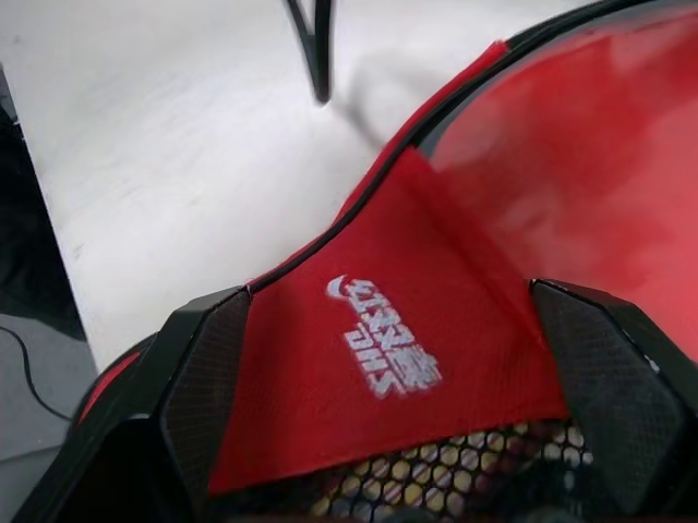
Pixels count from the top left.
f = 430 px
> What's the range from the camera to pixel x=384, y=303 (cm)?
Roughly 10.3 centimeters from the viewpoint.
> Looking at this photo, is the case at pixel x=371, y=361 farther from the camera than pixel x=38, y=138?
no
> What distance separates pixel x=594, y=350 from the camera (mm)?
About 77 millimeters from the camera.
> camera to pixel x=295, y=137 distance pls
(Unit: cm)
Estimated at 16.3 centimeters.
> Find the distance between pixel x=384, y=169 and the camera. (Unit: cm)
Looks like 13.6 centimeters.
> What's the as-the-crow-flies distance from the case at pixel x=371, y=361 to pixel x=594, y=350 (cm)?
My estimate is 4.4 centimeters.
